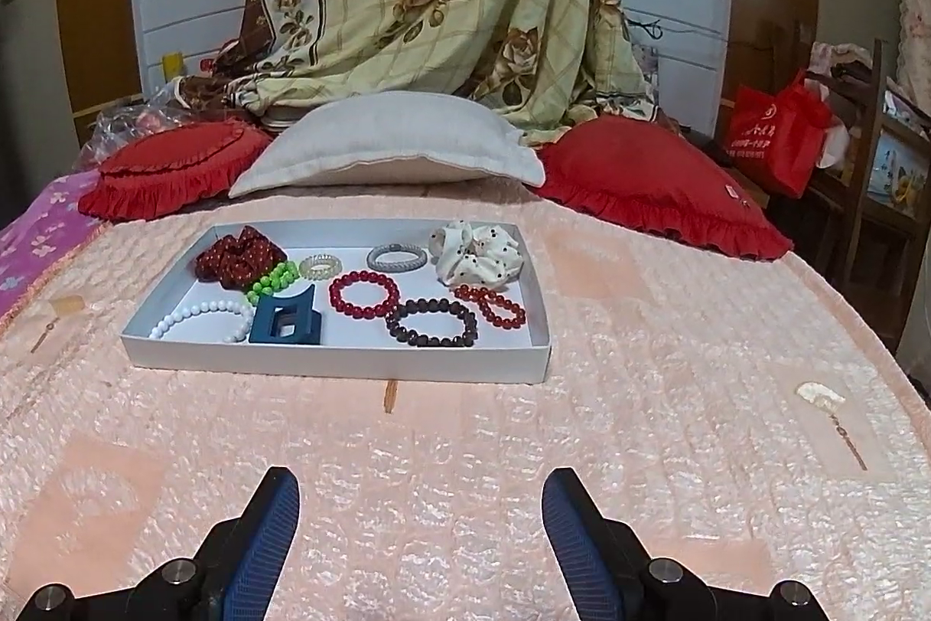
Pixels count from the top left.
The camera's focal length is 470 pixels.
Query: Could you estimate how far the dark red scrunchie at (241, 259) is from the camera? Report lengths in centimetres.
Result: Approximately 42.9 cm.
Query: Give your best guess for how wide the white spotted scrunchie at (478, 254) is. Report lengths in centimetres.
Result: Approximately 9.1 cm.
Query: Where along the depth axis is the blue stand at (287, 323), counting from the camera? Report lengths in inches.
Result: Approximately 14.5 in.
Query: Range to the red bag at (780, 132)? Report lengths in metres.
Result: Approximately 0.806 m.
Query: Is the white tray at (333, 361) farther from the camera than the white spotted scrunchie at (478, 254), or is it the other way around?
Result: The white spotted scrunchie.
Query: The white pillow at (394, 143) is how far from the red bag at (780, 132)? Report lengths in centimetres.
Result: Approximately 101.0 cm.
